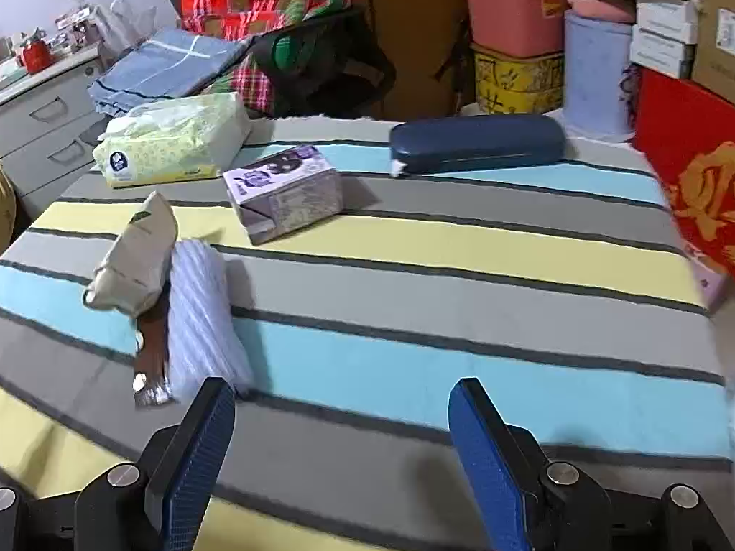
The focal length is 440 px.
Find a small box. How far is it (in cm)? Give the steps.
Location: (289, 189)
Opposite edges: (235, 210), (336, 171)
Span in pixels = √((336 − 235)² + (210 − 171)²) = 108 px
Physical span ≈ 7.0 cm
Depth = focal length × physical span / span in pixels = 440 × 7.0 / 108 = 28.5 cm
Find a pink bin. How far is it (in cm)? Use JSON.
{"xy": [517, 11], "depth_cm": 74.7}
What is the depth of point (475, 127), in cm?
32.7
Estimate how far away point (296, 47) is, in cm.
62.5
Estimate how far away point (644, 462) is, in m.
0.145
